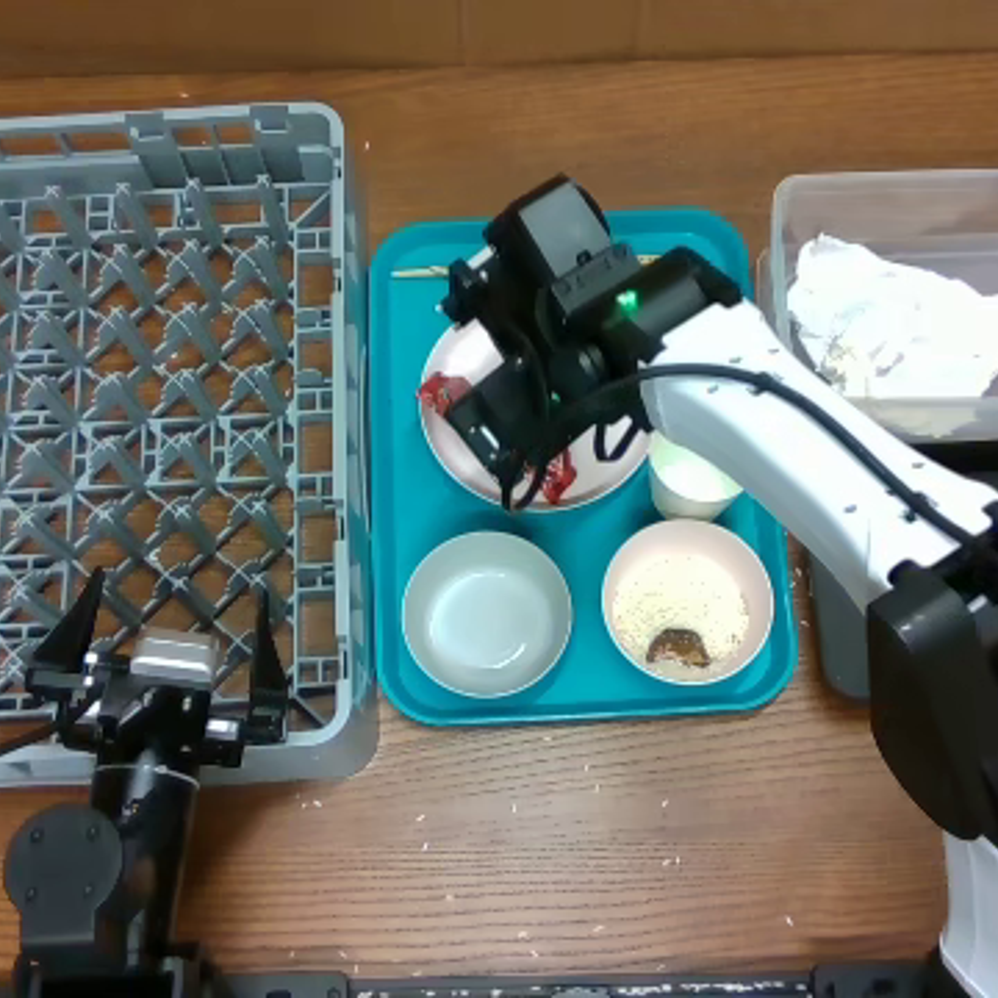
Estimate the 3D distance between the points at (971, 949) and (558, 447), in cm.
36.3
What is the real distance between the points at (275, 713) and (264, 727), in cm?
1.5
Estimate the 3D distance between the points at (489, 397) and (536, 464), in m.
0.051
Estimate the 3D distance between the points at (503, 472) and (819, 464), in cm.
30.4
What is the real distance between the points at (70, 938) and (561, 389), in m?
0.389
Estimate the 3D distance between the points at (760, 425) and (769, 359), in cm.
4.1
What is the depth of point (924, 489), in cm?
51.1
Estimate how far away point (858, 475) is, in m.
0.524
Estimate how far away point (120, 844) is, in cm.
59.8
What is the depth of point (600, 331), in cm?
62.0
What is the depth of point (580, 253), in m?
0.677
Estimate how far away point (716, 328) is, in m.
0.599
